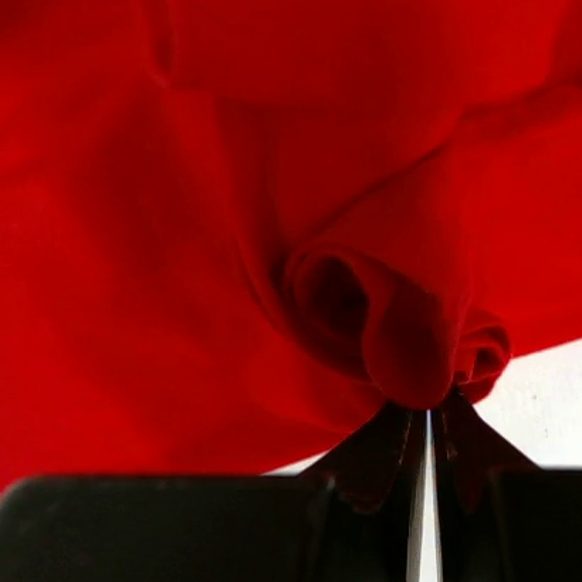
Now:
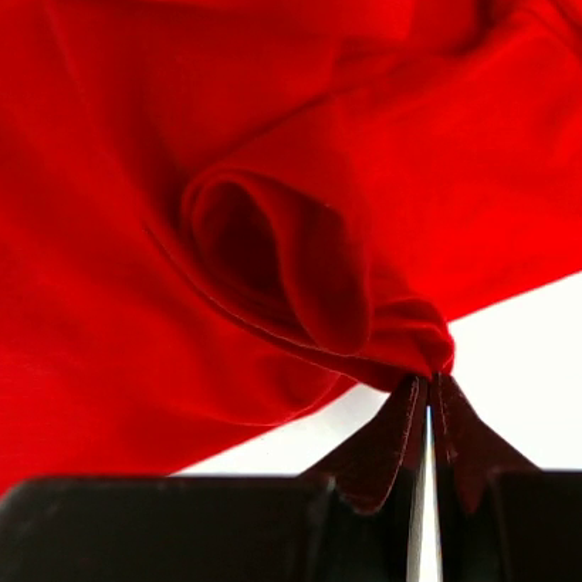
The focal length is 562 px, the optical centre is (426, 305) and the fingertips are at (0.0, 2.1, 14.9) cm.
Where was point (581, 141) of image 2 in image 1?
out of view
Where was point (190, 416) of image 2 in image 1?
[286, 420]
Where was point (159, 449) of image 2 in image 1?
[254, 445]
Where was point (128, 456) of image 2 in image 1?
[223, 449]
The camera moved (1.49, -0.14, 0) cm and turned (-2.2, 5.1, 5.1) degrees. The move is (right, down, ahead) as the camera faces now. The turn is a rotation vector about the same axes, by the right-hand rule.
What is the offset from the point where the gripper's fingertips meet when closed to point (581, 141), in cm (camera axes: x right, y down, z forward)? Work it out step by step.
In image 1: out of view, so can't triangulate
Depth by eye ≈ 17.1 cm
Right of the camera = (x - centre x) × depth / focal length = (581 - 426) × 17.1 / 562 = 4.7 cm
Down from the camera = (y - centre y) × depth / focal length = (141 - 305) × 17.1 / 562 = -5.0 cm
From the fingertips = (right, down, depth) - fingertips = (4.7, -5.0, 17.1) - (0.0, 2.1, 14.9) = (4.7, -7.1, 2.2) cm
Between the fingers? no
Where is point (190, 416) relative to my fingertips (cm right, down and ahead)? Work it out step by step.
In image 1: (286, 420)
Lens distortion: small
Without the rotation = (286, 420) rotated by (2.2, -5.1, -5.1) degrees = (243, 415)
Shift in x = 243 - 190 = 53 px
Pixels from centre = 243 - 426 = -183 px
Depth = (focal length × move right - pixels from centre × move ahead) / shift = (562 × 1.49 - (-183) × 0) / 53 = (837.38 - 0) / 53 = 837.38 / 53 = 15.8 cm
Right of the camera = (x - centre x) × depth / focal length = (190 - 426) × 15.8 / 562 = -6.6 cm
Down from the camera = (y - centre y) × depth / focal length = (416 - 305) × 15.8 / 562 = 3.1 cm
From the fingertips = (right, down, depth) - fingertips = (-6.6, 3.1, 15.8) - (0.0, 2.1, 14.9) = (-6.6, 1.0, 0.9) cm
Between the fingers? no
